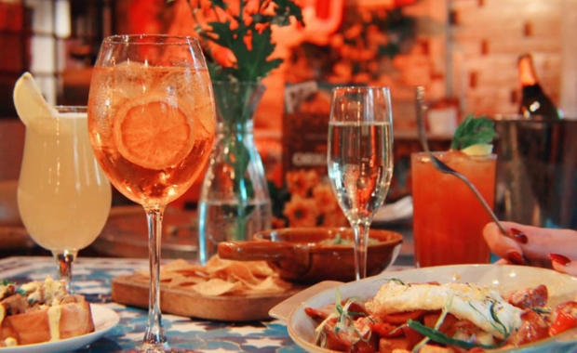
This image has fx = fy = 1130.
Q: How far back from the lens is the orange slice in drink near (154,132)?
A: 39.4 inches
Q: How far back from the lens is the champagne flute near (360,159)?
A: 44.9 inches
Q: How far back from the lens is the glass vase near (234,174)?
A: 54.5 inches
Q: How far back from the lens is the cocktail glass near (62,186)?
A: 47.3 inches
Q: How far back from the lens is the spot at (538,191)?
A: 73.5 inches
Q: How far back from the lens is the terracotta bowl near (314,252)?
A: 45.3 inches
